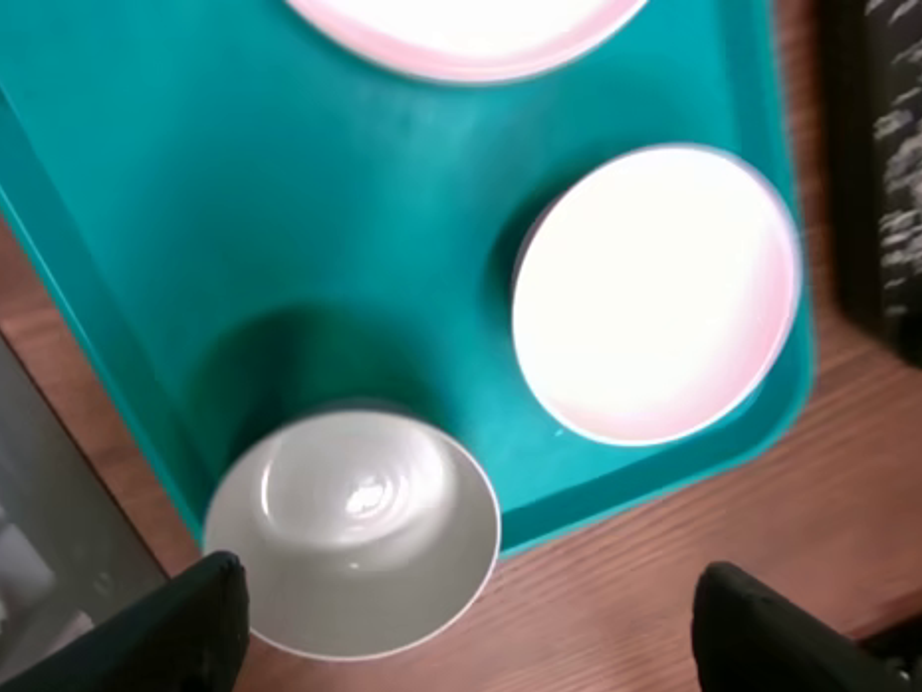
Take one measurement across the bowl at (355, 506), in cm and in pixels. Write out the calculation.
Real size ≈ 11.2 cm
Edge pixels: (295, 423), (419, 642)
Size in the image = √((419 - 295)² + (642 - 423)²) = 252 px
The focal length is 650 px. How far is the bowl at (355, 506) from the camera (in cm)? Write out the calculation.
Distance from the camera = focal length × real size / size in the image = 650 × 11.2 / 252 = 28.9 cm
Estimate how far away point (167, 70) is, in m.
0.24
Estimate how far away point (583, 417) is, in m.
0.28
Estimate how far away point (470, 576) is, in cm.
28.7
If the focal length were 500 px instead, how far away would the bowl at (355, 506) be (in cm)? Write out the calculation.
Distance from the camera = focal length × real size / size in the image = 500 × 11.2 / 252 = 22.2 cm
